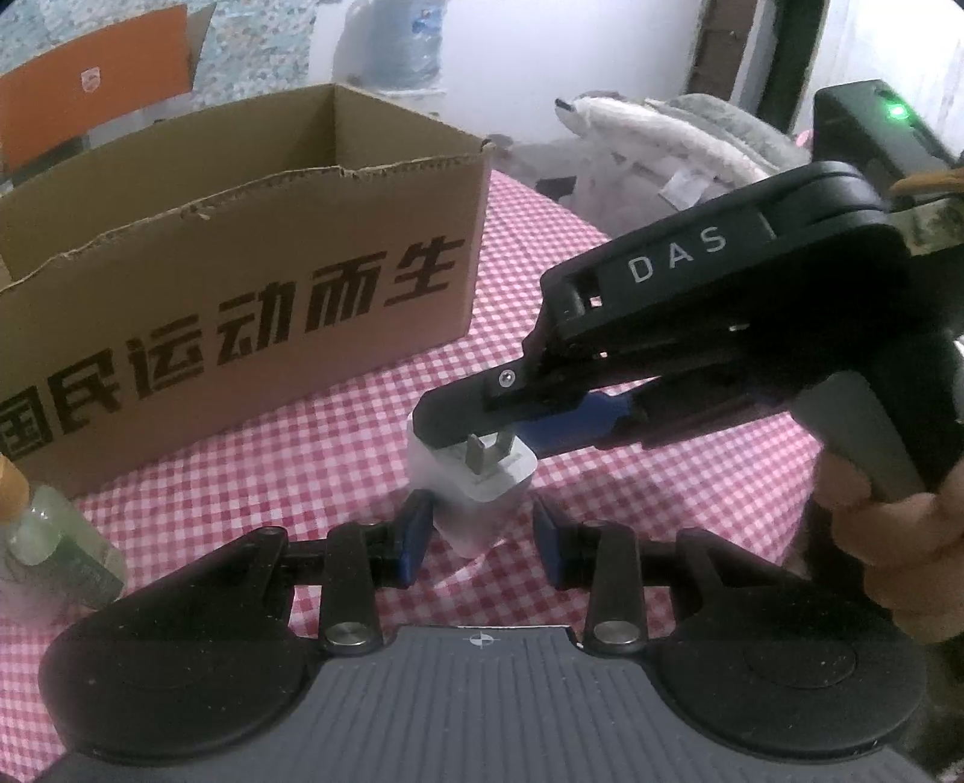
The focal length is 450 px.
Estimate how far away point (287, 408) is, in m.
0.20
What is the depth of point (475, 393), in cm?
12.4
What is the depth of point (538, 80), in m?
1.73
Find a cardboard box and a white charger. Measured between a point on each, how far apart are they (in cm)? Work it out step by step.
Cardboard box: at (209, 267), depth ≈ 13.3 cm
White charger: at (476, 479), depth ≈ 13.4 cm
Offset in the image plane ≈ 11.8 cm
Depth offset = 13.4 - 13.3 = 0.1 cm
Straight-line distance = √(offset in the image plane² + depth offset²) = √(11.8² + 0.1²) = 11.8 cm
